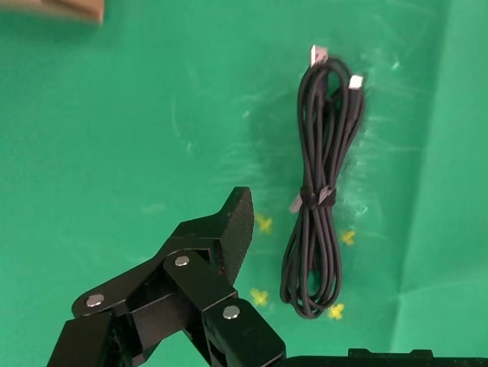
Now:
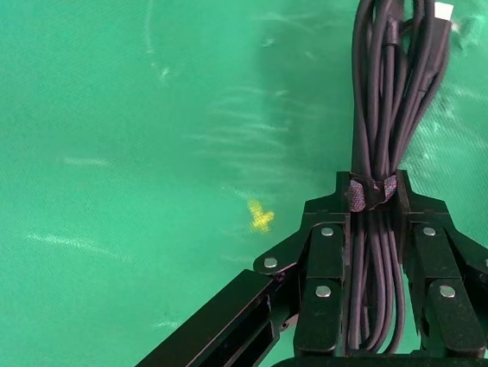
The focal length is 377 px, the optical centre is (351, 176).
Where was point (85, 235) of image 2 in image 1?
hidden
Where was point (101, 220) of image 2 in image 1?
hidden
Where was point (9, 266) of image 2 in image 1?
hidden
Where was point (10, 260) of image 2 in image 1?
hidden
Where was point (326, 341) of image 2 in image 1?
on the gripper
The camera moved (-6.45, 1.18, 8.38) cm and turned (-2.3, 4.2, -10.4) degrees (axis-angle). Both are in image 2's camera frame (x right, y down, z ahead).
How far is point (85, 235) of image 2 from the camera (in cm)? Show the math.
Same point in image 1: hidden, so can't triangulate
Estimated depth ≈ 19.5 cm
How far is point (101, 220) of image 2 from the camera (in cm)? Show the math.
Same point in image 1: hidden, so can't triangulate
Estimated depth ≈ 19.4 cm
